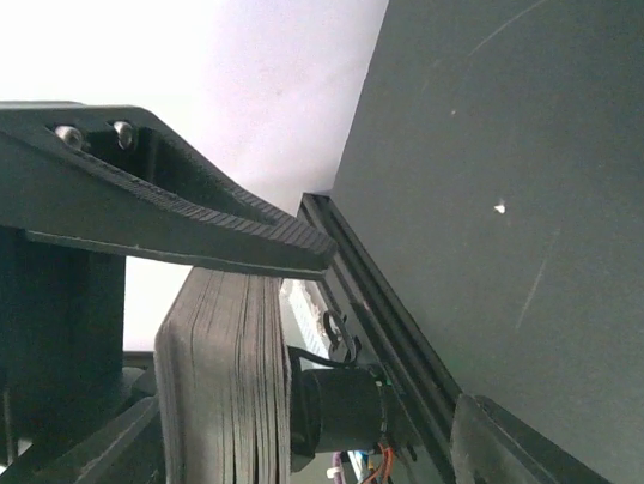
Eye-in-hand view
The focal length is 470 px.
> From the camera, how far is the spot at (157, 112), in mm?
508 mm
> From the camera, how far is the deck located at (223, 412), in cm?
7.4 cm
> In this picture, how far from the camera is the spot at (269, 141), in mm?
564 mm
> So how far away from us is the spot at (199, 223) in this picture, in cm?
9.5 cm
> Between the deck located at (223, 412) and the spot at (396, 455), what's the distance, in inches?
12.1 in
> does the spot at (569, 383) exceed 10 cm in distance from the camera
yes
